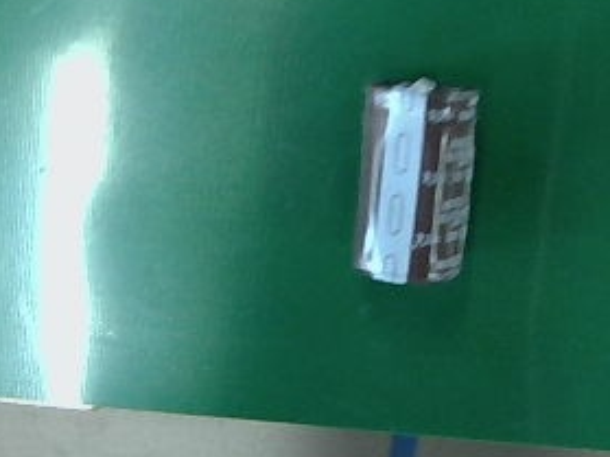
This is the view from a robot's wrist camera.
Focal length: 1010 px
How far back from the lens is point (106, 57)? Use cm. 29.3 centimetres
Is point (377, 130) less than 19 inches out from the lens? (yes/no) yes
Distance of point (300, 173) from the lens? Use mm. 298 millimetres
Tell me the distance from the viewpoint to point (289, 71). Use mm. 291 millimetres
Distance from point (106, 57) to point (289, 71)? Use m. 0.053 metres
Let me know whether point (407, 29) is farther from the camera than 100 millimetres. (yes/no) yes
